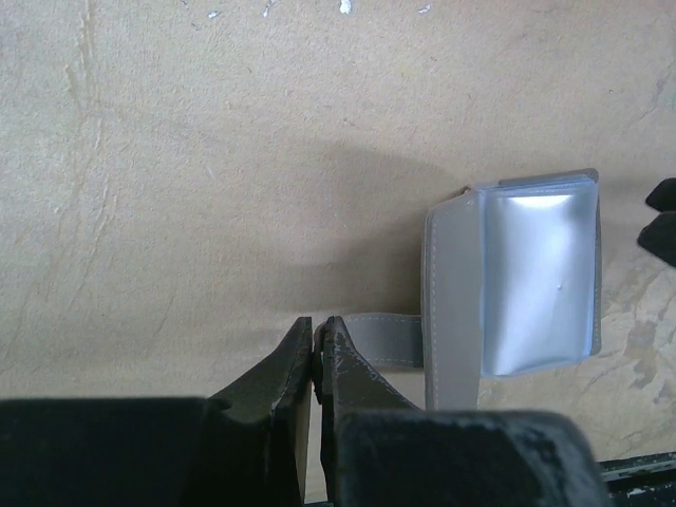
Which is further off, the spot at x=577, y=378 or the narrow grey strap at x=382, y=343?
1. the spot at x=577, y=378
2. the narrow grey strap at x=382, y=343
1.
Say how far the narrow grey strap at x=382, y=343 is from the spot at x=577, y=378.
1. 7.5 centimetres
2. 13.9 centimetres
2.
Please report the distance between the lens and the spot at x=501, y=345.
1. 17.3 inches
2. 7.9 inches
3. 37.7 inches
2.
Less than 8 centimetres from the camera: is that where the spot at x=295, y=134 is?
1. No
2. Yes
1.
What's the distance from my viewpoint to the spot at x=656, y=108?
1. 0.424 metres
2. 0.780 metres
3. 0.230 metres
3.
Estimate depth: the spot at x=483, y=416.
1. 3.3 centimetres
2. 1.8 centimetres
1.
